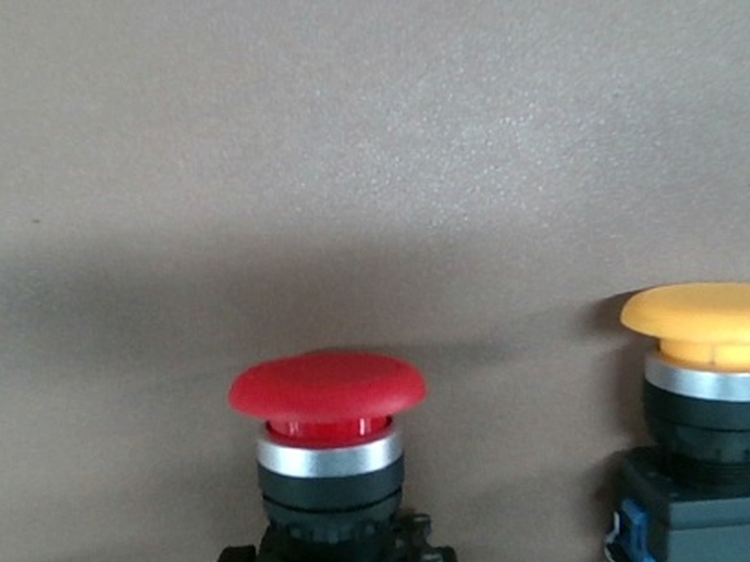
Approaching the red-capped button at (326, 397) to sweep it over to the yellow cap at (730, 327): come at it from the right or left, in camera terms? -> left
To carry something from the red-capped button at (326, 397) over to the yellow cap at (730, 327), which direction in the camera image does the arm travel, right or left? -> right
